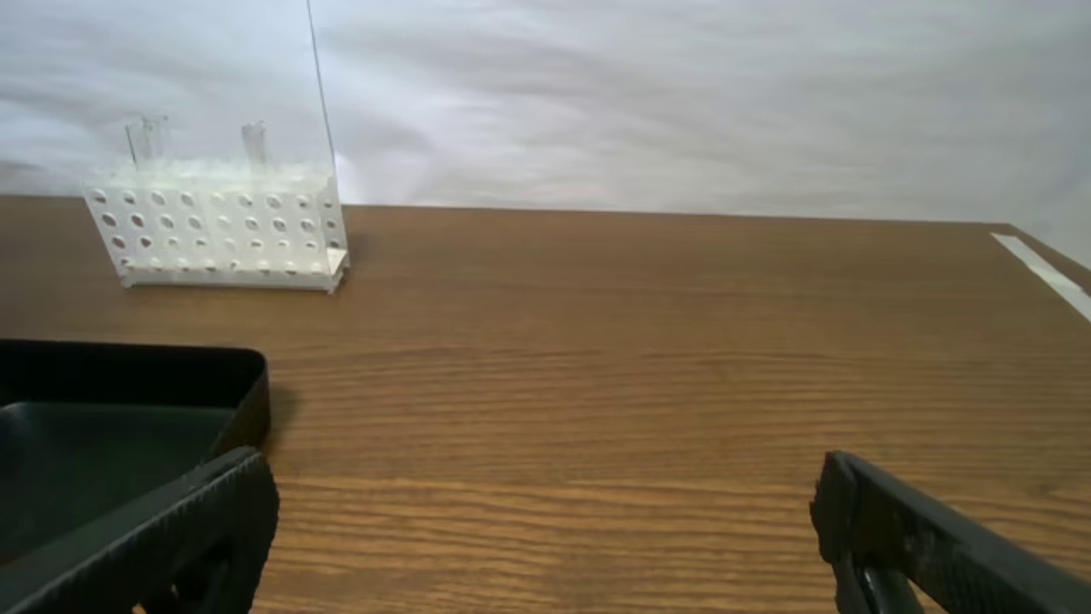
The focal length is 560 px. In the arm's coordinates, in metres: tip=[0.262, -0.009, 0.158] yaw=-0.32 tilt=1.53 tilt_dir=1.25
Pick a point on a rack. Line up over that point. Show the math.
Rack: pixel (219, 222)
Where the gripper would land: below the image
Offset right in the image: about -0.263 m
Offset up in the image: about 0.342 m
Image right, in the arm's axes = (cos(yaw), sin(yaw)) = (cos(-0.32), sin(-0.32)) = (0.949, -0.315)
Image up, in the arm's axes = (-sin(yaw), cos(yaw)) = (0.315, 0.949)
Move = offset right * image right + offset up * image up = -0.263 * (0.949, -0.315) + 0.342 * (0.315, 0.949) = (-0.142, 0.407) m
New position = tip + move = (0.262, -0.009) + (-0.142, 0.407) = (0.120, 0.398) m
Distance to move = sqrt((-0.142)^2 + 0.407^2) = 0.431 m
Lined up already (within 0.02 m)? 0.431 >= 0.02, so no
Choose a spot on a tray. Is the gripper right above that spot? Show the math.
Tray: pixel (128, 418)
Where the gripper would land: below the image
Offset right in the image: about -0.249 m
Offset up in the image: about 0.180 m
Image right, in the arm's axes = (cos(yaw), sin(yaw)) = (cos(-0.32), sin(-0.32)) = (0.949, -0.315)
Image up, in the arm's axes = (-sin(yaw), cos(yaw)) = (0.315, 0.949)
Move = offset right * image right + offset up * image up = -0.249 * (0.949, -0.315) + 0.180 * (0.315, 0.949) = (-0.180, 0.249) m
New position = tip + move = (0.262, -0.009) + (-0.180, 0.249) = (0.082, 0.240) m
Distance to move = sqrt((-0.180)^2 + 0.249^2) = 0.307 m
Lined up (within 0.02 m)? 0.307 >= 0.02, so no
